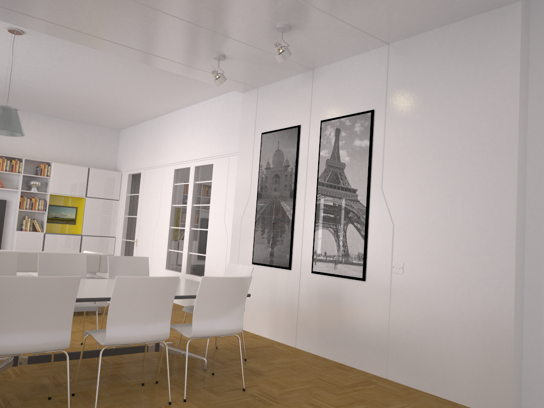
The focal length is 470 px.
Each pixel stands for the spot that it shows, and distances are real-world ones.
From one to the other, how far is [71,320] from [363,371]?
2.89 metres

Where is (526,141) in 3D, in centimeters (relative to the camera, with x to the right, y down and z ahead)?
(208, -43, 385)

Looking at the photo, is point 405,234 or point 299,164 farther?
point 299,164

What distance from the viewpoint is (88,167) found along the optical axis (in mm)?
10620

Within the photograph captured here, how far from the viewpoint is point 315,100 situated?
18.6 feet

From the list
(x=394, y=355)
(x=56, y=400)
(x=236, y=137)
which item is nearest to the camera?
(x=56, y=400)

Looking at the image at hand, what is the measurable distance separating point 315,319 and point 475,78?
9.70 ft

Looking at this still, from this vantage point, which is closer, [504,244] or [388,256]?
[504,244]

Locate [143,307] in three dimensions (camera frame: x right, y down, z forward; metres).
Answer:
(-0.90, 0.79, 3.30)

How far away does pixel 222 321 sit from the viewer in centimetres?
372

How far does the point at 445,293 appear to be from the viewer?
409 cm

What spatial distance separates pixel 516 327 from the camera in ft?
11.9

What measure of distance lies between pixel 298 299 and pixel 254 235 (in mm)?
1178

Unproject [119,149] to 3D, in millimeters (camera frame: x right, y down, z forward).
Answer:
(-3557, -1054, 11009)

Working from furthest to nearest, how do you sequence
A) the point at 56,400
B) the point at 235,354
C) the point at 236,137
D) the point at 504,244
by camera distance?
the point at 236,137 → the point at 235,354 → the point at 504,244 → the point at 56,400

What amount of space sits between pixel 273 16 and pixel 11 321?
3.33 meters

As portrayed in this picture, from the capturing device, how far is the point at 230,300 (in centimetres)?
375

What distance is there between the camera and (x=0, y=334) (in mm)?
2772

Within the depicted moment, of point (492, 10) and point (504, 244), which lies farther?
point (492, 10)

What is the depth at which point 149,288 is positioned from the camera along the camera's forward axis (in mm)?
3281

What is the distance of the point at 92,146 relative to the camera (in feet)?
35.0

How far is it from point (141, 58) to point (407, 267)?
3960mm

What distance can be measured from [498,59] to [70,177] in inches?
342
